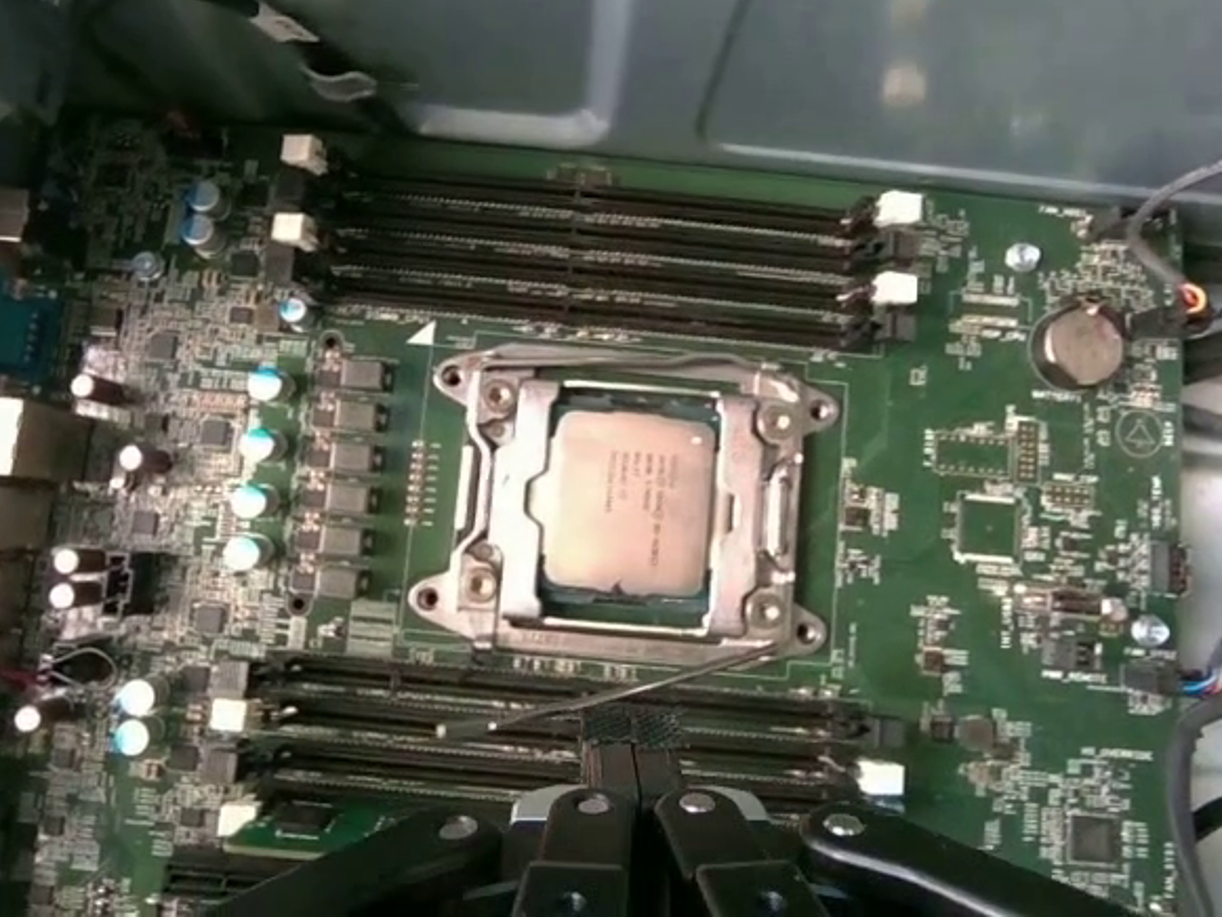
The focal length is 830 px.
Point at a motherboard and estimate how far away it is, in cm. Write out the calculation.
Position in the image: (476, 432)
Opposite edges: (53, 515), (1177, 513)
Size in pixels = √((1177 − 53)² + (515 − 513)²) = 1124 px
Physical size ≈ 28.6 cm
Distance from the camera = focal length × physical size ÷ size in pixels = 830 × 28.6 ÷ 1124 = 21.1 cm
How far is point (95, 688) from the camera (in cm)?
20.1
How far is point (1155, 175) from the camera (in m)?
0.207
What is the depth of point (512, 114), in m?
0.214
